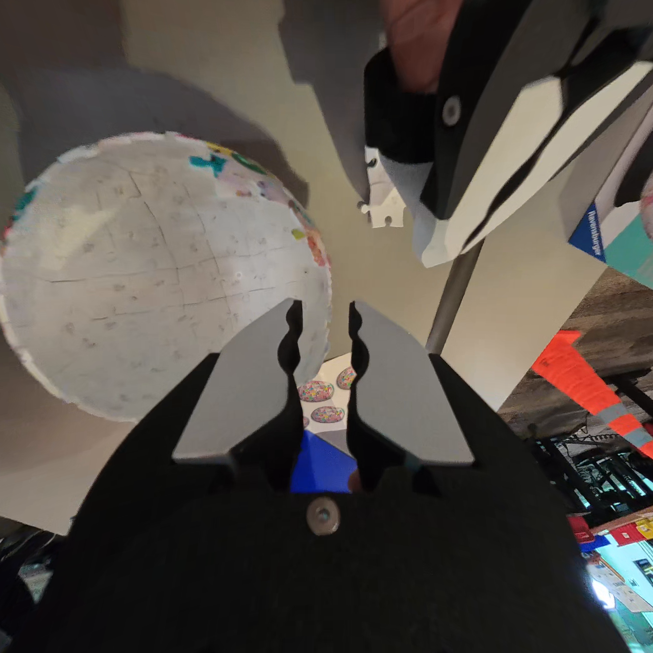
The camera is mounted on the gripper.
<question>How far off is the point at 405,81 from whoever took this picture in feet? Format: JSON</question>
<answer>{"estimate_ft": 0.3}</answer>
<question>What depth does the camera see the point at 558,488 at in feet? Format: JSON</question>
<answer>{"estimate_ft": 7.5}</answer>
<question>Check which of the point at 348,568 and the point at 573,332 is farther from the camera. Format: JSON</question>
<answer>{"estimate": "point at 573,332"}</answer>
<question>Is the point at 523,403 less than 3 feet from the camera? Format: JSON</question>
<answer>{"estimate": false}</answer>
<question>Range to the point at 600,418 in feet? Format: JSON</question>
<answer>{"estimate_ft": 4.3}</answer>
